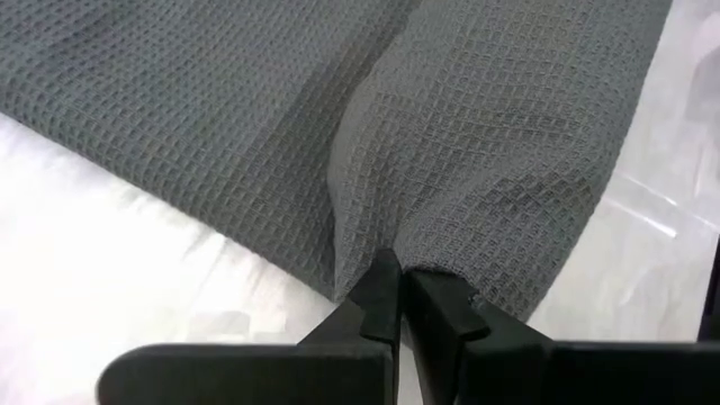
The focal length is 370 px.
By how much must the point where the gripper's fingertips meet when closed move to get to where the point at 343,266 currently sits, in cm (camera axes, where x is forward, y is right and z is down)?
(0.1, -1.6, -0.1)

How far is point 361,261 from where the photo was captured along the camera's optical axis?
0.358ft

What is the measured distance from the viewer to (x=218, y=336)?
0.430 ft

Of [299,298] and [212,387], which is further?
[299,298]

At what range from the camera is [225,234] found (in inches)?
5.17

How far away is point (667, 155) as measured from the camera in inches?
6.28

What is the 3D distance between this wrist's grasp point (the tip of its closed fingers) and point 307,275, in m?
0.035

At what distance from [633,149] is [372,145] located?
0.123m

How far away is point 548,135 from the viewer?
0.382 ft

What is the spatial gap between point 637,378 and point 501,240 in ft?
0.226

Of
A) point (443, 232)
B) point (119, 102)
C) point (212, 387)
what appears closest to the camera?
point (212, 387)

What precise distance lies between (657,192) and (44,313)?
9.60 inches

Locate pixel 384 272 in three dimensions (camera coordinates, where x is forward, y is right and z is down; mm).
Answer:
(85, 5, 15)

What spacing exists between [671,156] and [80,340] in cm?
24.8

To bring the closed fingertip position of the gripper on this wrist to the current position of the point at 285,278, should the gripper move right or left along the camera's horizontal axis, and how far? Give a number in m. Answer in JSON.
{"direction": "left", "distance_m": 0.039}

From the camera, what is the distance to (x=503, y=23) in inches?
5.12

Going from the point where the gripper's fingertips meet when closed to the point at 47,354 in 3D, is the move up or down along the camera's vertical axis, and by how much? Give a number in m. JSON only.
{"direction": "down", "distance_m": 0.032}

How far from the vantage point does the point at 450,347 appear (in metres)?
0.061

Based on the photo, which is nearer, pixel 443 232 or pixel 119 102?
pixel 443 232

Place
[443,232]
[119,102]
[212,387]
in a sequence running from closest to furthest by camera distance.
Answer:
[212,387] → [443,232] → [119,102]

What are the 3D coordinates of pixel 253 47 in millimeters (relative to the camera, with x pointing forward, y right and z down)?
(156, -47, -68)

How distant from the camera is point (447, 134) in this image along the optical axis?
0.118 metres

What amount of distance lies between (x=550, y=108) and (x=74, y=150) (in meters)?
0.170

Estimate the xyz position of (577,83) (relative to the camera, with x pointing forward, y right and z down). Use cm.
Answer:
(12.1, 7.2, -4.1)

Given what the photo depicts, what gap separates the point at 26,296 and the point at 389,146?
0.450 ft

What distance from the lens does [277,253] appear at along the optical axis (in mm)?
129
